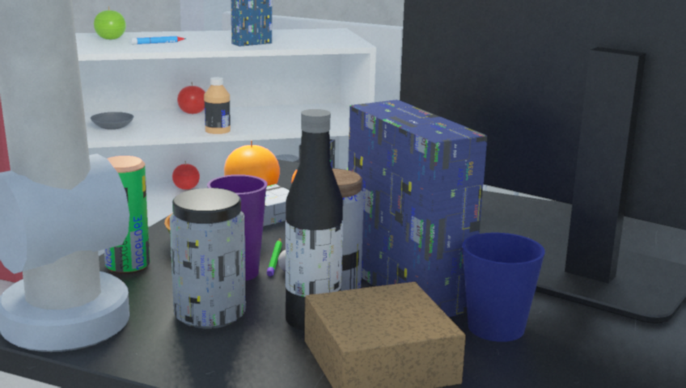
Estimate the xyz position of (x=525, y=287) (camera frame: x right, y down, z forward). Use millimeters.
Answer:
(186, 95, 941)

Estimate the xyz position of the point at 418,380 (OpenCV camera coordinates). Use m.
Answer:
(0.071, 0.175, 0.866)

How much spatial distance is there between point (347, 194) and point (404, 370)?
227 millimetres

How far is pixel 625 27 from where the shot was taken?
102.1 centimetres

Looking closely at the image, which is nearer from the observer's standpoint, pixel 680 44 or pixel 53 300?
pixel 53 300

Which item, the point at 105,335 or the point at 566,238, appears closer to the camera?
the point at 105,335

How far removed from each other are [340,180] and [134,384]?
310mm

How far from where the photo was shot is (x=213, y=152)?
2.493 metres

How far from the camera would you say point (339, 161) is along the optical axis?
101.88 inches

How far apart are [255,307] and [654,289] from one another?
1.520ft

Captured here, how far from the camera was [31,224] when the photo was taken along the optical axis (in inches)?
34.32

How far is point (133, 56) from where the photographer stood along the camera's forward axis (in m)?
2.084

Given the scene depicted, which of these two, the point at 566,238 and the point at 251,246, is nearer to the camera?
the point at 251,246

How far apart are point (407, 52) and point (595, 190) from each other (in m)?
0.302

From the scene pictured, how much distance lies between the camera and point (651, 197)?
3.463ft

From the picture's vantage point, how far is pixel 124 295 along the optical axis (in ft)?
3.187

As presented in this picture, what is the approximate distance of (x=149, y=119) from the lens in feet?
7.633
